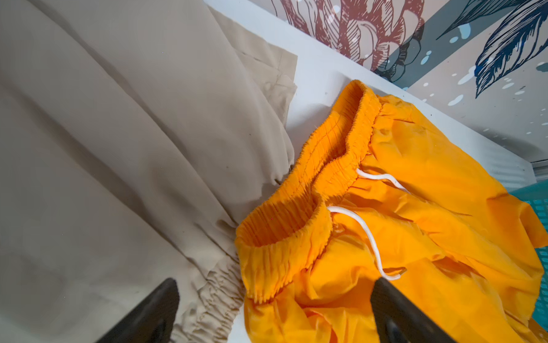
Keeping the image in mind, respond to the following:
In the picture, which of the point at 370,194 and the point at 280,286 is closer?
the point at 280,286

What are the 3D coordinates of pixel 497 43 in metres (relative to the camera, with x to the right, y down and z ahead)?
(0.345, -0.185, 0.317)

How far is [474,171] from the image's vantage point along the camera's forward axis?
30.1 cm

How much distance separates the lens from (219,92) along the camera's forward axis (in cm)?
17.7

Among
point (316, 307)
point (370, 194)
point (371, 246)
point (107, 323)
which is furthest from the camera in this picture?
point (370, 194)

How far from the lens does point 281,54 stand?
276mm

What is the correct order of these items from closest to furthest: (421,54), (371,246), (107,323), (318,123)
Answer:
(107,323)
(371,246)
(318,123)
(421,54)

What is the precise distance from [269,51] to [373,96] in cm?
15.0

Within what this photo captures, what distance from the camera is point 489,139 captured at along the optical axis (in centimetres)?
52.7

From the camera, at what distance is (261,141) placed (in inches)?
7.42

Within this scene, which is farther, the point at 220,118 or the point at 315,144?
the point at 315,144

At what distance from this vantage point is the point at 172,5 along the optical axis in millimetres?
161

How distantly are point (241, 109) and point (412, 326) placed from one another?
16.8cm

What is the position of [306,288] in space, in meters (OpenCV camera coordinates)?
(0.026, 0.086, 0.164)

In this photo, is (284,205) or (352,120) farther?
(352,120)

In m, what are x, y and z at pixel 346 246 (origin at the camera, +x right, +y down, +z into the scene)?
(0.066, 0.063, 0.188)

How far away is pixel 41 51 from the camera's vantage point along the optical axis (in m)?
0.119

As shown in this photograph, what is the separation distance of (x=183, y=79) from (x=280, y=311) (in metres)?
0.179

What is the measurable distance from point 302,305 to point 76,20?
0.245 metres

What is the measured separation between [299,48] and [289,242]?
0.258m

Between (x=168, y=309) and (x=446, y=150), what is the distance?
0.367m

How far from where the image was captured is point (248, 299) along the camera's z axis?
0.147 metres

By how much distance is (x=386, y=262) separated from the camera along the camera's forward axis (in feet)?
0.780
